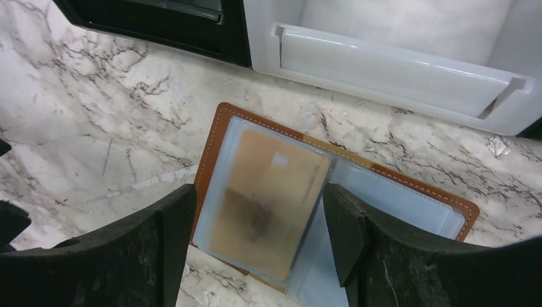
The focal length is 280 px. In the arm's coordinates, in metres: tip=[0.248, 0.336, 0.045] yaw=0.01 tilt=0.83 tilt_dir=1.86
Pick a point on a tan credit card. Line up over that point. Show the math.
Tan credit card: at (279, 171)
Spot straight below the gripper: (271, 182)
Error right in the image ≈ 0.005 m
Error up in the image ≈ 0.007 m
Image right, in the arm's axes = (cos(yaw), sin(yaw)) = (cos(0.01), sin(0.01)) = (1.000, 0.010)
Image up, in the arm's axes = (-sin(yaw), cos(yaw)) = (-0.010, 1.000)
Move = error right × image right + error up × image up = 0.005 × (1.000, 0.010) + 0.007 × (-0.010, 1.000) = (0.005, 0.007) m
New position = tip + move = (0.248, 0.336) + (0.005, 0.007) = (0.253, 0.343) m
Length of the move = √(0.005² + 0.007²) = 0.009 m
Lined up already (within 0.02 m)? 0.009 < 0.02, so yes
